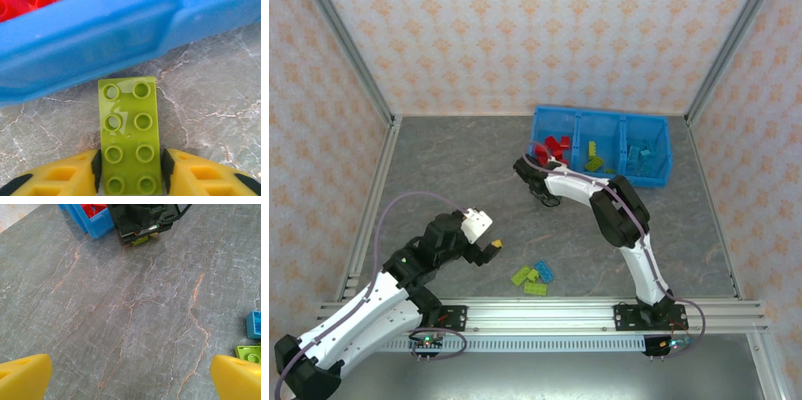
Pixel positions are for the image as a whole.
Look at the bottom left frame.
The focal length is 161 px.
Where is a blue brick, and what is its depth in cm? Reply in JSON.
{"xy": [255, 324], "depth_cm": 20.4}
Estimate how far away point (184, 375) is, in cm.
21.1
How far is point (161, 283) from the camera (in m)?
0.279
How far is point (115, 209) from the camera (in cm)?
24.3
